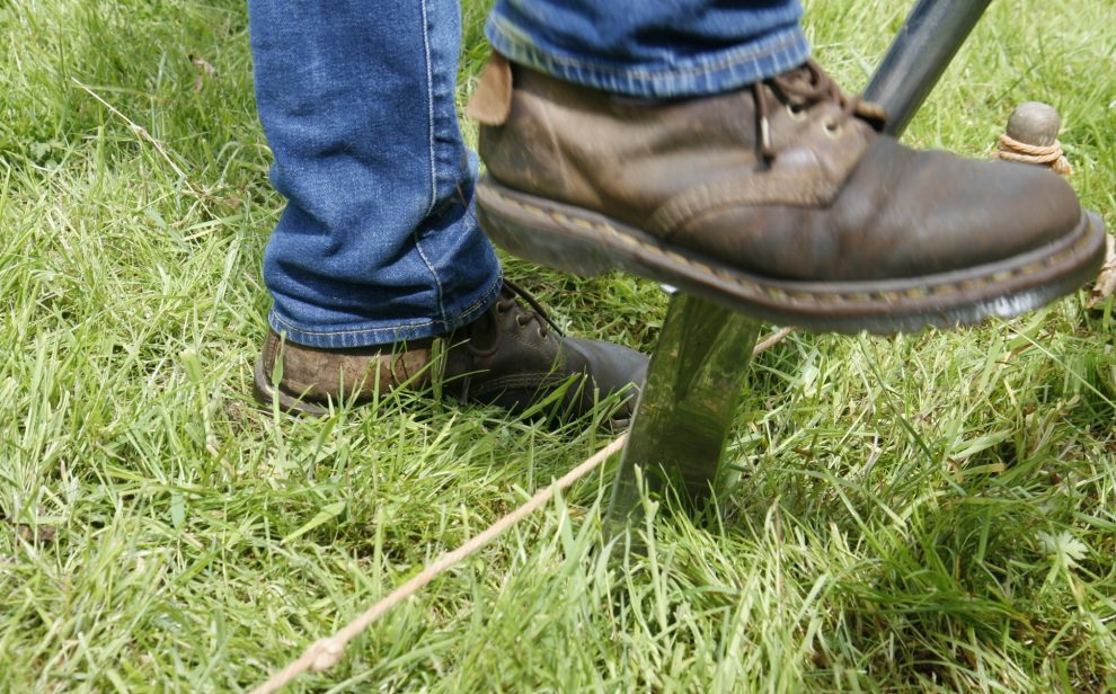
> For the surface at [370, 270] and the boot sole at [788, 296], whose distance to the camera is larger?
The surface at [370, 270].
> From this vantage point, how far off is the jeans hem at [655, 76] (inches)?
28.6 inches.
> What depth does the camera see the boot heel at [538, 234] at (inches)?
30.4 inches.
